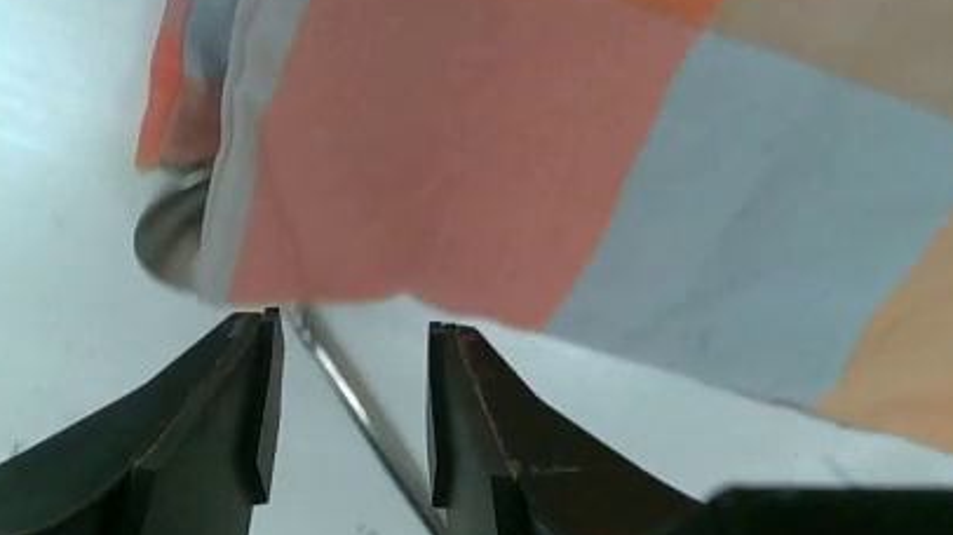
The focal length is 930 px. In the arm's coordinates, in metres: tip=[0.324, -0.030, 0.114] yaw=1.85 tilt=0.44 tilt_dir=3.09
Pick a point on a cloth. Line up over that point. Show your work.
Cloth: pixel (658, 15)
Going straight down, the gripper lands at: (310, 146)
Offset right in the picture ≈ 0.087 m
Offset up in the picture ≈ 0.029 m
Picture right, in the arm's axes = (cos(yaw), sin(yaw)) = (cos(1.85), sin(1.85)) = (-0.276, 0.961)
Picture up, in the arm's axes = (-sin(yaw), cos(yaw)) = (-0.961, -0.276)
Move = offset right × picture right + offset up × picture up = 0.087 × (-0.276, 0.961) + 0.029 × (-0.961, -0.276) = (-0.052, 0.076) m
Goal = tip + move = (0.324, -0.030) + (-0.052, 0.076) = (0.272, 0.046) m
Distance to move = √((-0.052)² + 0.076²) = 0.092 m
Already lined up (within 0.02 m)? 0.092 ≥ 0.02, so no
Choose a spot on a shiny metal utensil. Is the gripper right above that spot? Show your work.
Shiny metal utensil: pixel (167, 233)
Going straight down, the gripper lands at: (310, 146)
Offset right in the picture ≈ -0.036 m
Offset up in the picture ≈ -0.021 m
Picture right, in the arm's axes = (cos(yaw), sin(yaw)) = (cos(1.85), sin(1.85)) = (-0.276, 0.961)
Picture up, in the arm's axes = (-sin(yaw), cos(yaw)) = (-0.961, -0.276)
Move = offset right × picture right + offset up × picture up = -0.036 × (-0.276, 0.961) + (-0.021) × (-0.961, -0.276) = (0.030, -0.029) m
Goal = tip + move = (0.324, -0.030) + (0.030, -0.029) = (0.354, -0.059) m
Distance to move = √(0.030² + (-0.029)²) = 0.042 m
Lined up (within 0.02 m)? 0.042 ≥ 0.02, so no
